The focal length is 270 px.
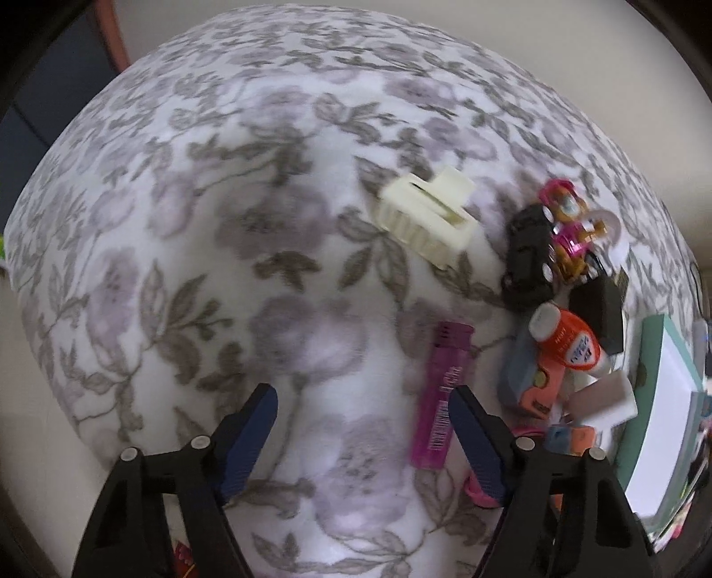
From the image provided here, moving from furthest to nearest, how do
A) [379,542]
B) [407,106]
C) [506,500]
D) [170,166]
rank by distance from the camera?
[407,106]
[170,166]
[379,542]
[506,500]

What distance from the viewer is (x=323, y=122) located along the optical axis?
17.2 cm

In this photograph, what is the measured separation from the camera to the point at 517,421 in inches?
5.52

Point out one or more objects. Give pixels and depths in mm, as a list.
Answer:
- purple lighter (441, 391): 132 mm
- flowered bedspread (223, 267): 142 mm

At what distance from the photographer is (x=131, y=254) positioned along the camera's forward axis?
13.8 centimetres

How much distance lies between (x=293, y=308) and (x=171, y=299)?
7.7cm

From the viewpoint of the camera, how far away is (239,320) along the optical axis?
137mm

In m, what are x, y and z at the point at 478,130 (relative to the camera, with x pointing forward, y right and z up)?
(0.187, 0.105, 0.163)

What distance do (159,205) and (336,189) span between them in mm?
131

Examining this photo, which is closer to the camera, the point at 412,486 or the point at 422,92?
the point at 412,486

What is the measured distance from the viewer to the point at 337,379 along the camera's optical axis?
0.136 metres

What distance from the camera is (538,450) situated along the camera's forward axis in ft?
0.210

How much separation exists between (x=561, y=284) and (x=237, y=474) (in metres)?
0.220

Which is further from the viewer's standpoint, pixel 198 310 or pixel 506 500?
pixel 198 310

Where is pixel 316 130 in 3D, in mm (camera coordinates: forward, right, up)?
(170, -33, 136)

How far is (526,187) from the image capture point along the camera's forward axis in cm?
17.9

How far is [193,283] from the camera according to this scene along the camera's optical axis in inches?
5.45

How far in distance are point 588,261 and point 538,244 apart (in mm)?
65
